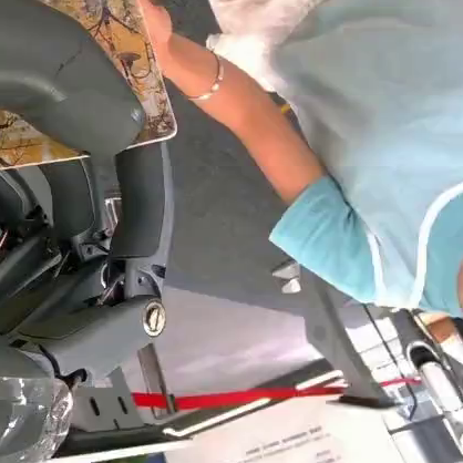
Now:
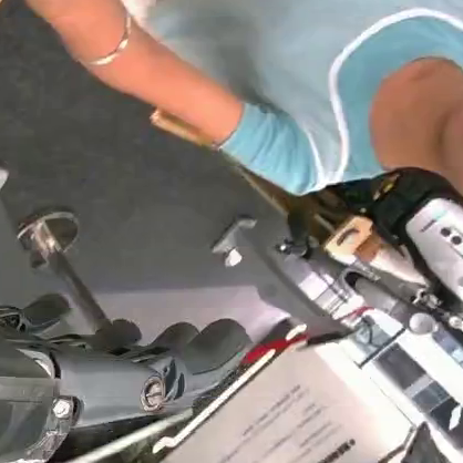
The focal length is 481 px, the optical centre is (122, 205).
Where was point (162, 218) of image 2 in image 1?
[231, 229]
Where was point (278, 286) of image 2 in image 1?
[328, 329]
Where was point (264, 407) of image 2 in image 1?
[276, 434]
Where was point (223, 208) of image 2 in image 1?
hidden
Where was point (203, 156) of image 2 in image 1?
hidden
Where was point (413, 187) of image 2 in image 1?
out of view
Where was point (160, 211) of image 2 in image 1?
[231, 221]
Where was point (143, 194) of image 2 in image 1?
[219, 201]
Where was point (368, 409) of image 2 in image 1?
out of view
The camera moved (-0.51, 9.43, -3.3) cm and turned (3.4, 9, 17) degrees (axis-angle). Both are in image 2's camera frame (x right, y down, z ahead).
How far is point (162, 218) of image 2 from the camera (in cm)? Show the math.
Same point in image 1: (231, 229)
Lens distortion: small
With the camera's turn undone = (231, 229) rotated by (-3.4, -9, -17) degrees = (161, 235)
Parallax in y = 235 - 218 = 17 px
Pixels from centre = 235 - 205 = 30 px
Depth = (focal length * move down - pixels from centre * move ahead) / parallax = (481 * 9.43 - 30 * (-3.3)) / 17 = (4535.83 - (-99)) / 17 = 4634.83 / 17 = 272.6 cm
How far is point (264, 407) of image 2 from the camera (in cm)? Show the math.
Same point in image 1: (276, 434)
Lens distortion: small
With the camera's turn undone = (276, 434) rotated by (-3.4, -9, -17) degrees = (262, 414)
Parallax in y = 414 - 407 = 7 px, too small to triangulate
Estimated depth: about 646.3 cm
